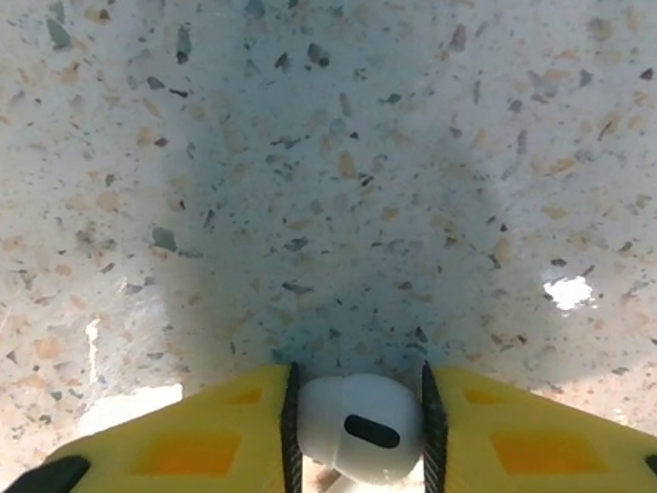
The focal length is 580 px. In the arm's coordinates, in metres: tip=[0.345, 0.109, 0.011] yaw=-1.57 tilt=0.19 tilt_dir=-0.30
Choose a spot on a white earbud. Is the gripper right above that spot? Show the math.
White earbud: pixel (358, 419)
Going straight down, the gripper lands at: (363, 396)
Offset right in the image ≈ -0.001 m
Offset up in the image ≈ 0.004 m
Image right, in the arm's axes = (cos(yaw), sin(yaw)) = (cos(-1.57), sin(-1.57)) = (0.001, -1.000)
Image up, in the arm's axes = (-sin(yaw), cos(yaw)) = (1.000, 0.001)
Move = offset right × image right + offset up × image up = -0.001 × (0.001, -1.000) + 0.004 × (1.000, 0.001) = (0.004, 0.001) m
Goal = tip + move = (0.345, 0.109) + (0.004, 0.001) = (0.349, 0.110) m
Length of the move = √(0.004² + 0.001²) = 0.004 m
Lined up (within 0.02 m)? 0.004 < 0.02, so yes
